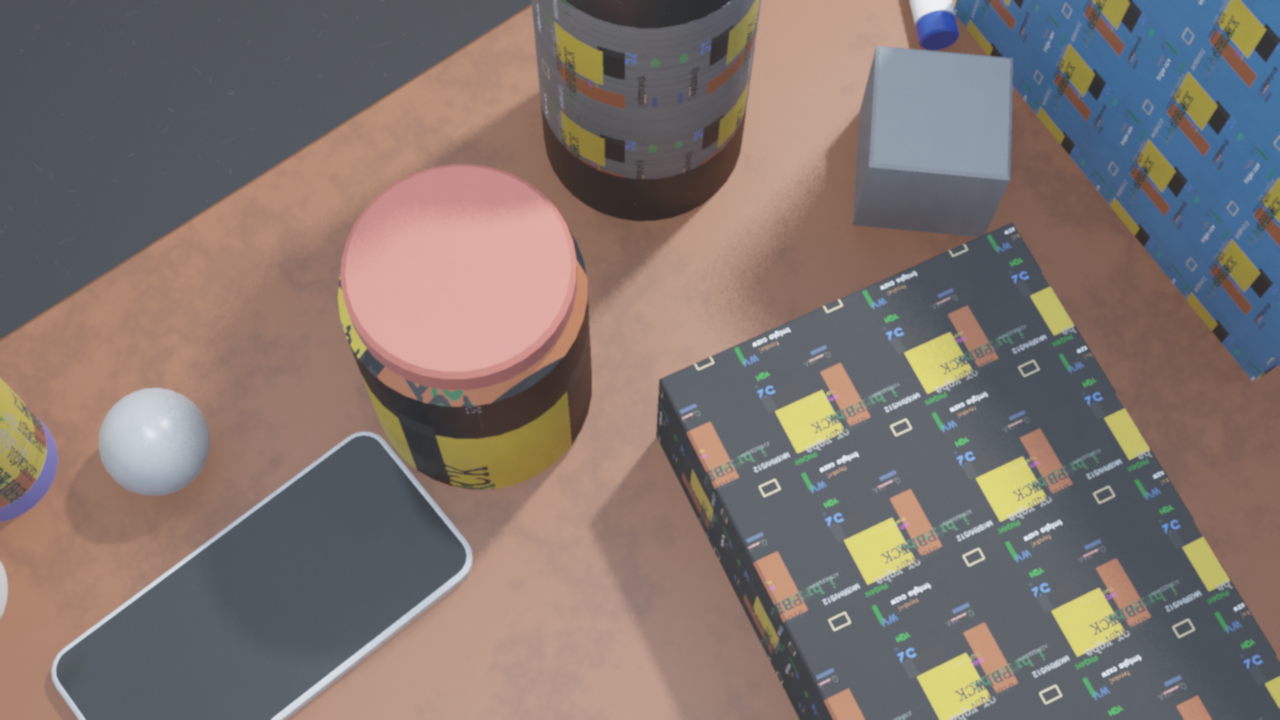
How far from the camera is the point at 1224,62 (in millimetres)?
629

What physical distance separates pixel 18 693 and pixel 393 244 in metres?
0.24

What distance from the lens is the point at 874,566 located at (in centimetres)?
62.9

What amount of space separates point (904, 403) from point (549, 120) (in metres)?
0.19

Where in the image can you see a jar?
(469,324)

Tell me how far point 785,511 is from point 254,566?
0.21m

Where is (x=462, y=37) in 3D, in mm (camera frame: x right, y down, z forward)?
(-153, -278, 1501)

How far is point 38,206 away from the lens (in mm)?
1439

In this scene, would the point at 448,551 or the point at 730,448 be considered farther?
the point at 448,551

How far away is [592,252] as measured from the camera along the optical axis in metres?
0.75

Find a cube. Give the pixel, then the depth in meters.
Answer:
(933, 141), 0.705 meters

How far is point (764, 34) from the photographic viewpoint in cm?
78.8

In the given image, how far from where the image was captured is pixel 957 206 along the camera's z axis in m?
0.73

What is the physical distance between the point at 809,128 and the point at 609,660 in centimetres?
25.2

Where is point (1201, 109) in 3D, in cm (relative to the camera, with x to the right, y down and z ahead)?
(21.2, -9.5, 65.7)

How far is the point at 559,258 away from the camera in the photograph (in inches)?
23.98

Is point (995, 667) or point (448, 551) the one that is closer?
point (995, 667)

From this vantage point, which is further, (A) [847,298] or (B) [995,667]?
(A) [847,298]

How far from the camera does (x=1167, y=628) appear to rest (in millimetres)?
621
